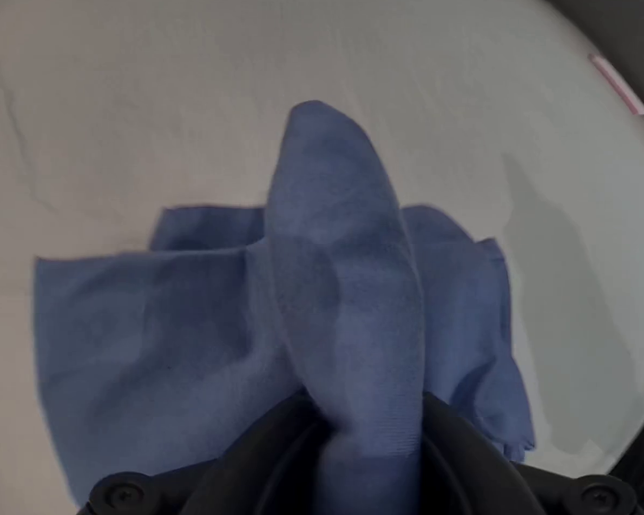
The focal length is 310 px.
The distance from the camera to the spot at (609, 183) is 26.3 cm.
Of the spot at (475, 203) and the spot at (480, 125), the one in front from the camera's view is the spot at (475, 203).
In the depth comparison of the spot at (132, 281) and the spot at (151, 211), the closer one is the spot at (132, 281).
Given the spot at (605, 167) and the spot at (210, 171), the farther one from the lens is the spot at (605, 167).
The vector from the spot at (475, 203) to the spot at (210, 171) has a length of 18.1 cm.
